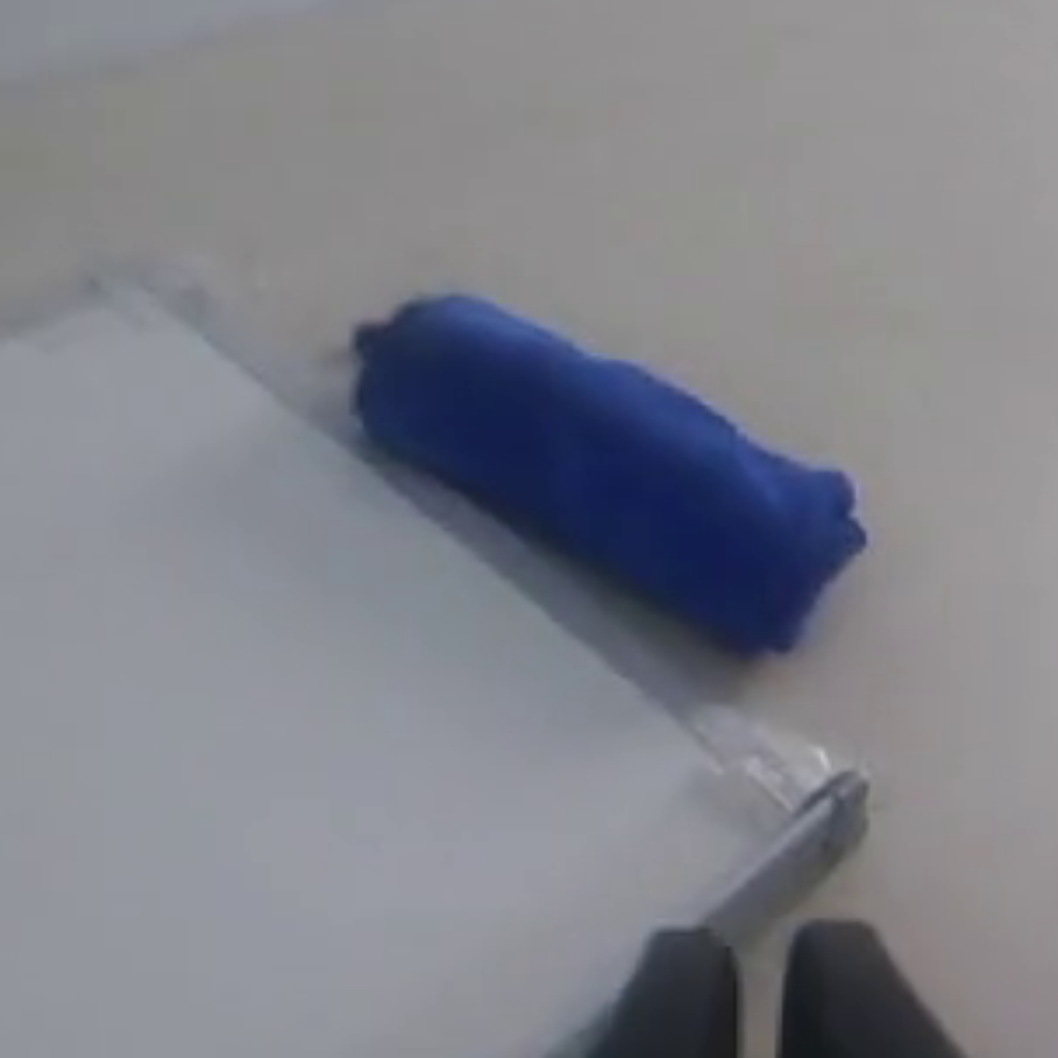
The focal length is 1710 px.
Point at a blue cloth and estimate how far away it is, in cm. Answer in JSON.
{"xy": [584, 452], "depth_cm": 51.5}
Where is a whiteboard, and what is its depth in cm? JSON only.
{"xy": [151, 829], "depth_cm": 44.0}
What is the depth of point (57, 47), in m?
0.645
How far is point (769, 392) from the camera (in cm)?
63.3
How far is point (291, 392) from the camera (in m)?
0.574
